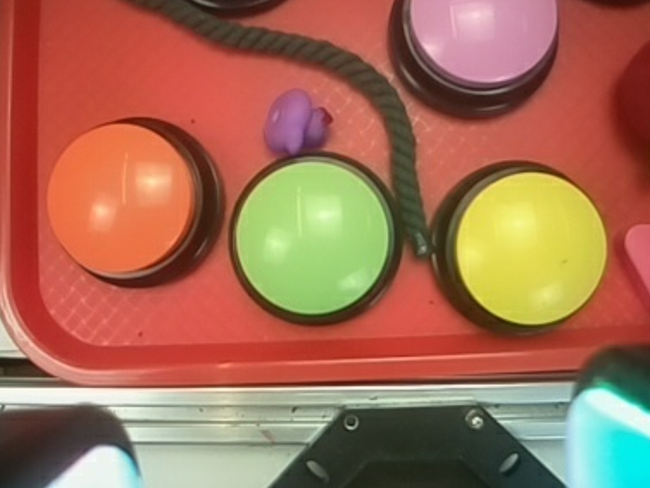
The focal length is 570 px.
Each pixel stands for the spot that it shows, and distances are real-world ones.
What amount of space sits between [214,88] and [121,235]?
9.2 cm

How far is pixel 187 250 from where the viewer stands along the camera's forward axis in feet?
0.925

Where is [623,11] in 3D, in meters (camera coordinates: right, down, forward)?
(0.163, -0.128, 0.295)

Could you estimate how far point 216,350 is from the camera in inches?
11.72

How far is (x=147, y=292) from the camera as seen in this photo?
0.304 metres

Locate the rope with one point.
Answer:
(345,62)

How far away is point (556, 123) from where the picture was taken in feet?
0.964

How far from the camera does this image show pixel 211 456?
0.303m

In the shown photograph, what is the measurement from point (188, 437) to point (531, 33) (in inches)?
10.63

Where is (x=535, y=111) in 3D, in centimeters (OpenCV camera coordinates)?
(11.2, -7.1, 29.5)

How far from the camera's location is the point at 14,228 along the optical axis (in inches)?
11.89

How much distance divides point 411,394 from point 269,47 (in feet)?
0.640

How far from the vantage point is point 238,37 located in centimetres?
29.7

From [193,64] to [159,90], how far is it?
0.075ft

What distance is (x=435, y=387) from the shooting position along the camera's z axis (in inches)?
11.44
